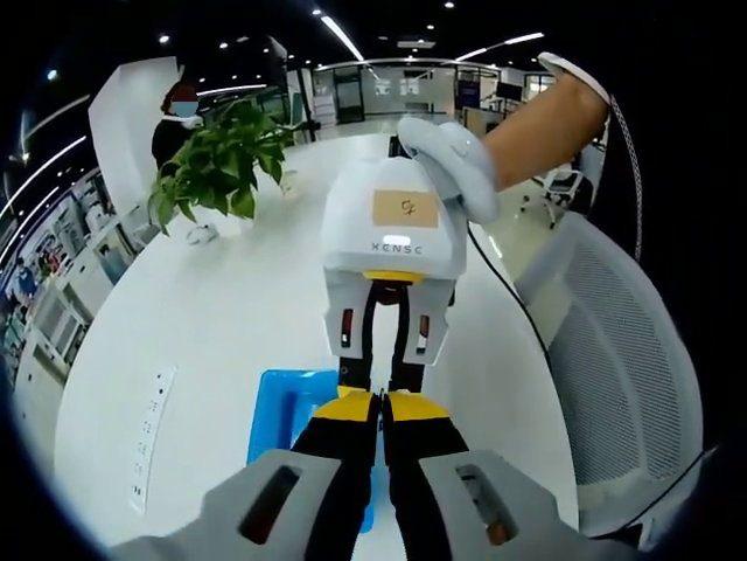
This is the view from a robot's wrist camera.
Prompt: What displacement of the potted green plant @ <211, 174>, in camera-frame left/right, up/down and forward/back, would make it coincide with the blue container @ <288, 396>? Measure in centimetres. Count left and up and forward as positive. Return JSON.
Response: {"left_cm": -25, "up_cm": -37, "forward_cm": -14}

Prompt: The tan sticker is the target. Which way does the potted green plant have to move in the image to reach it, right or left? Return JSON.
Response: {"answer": "right"}

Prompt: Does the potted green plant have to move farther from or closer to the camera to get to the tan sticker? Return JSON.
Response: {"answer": "closer"}

